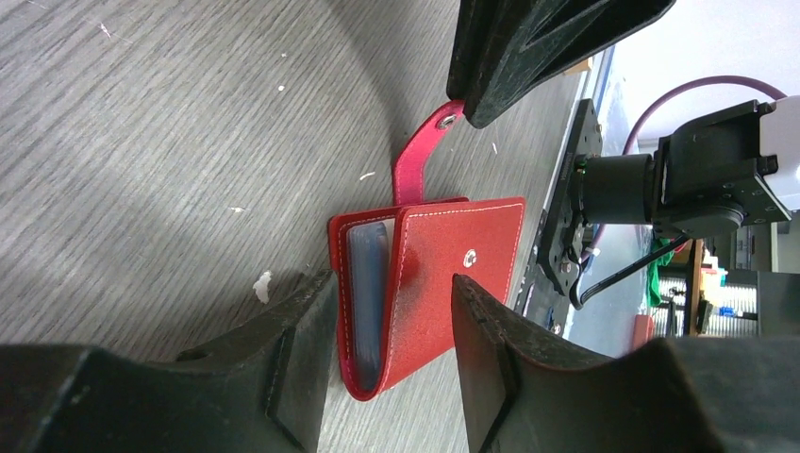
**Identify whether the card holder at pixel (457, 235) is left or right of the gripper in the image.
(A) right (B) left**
A

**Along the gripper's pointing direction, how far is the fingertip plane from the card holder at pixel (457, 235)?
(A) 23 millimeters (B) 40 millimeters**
A

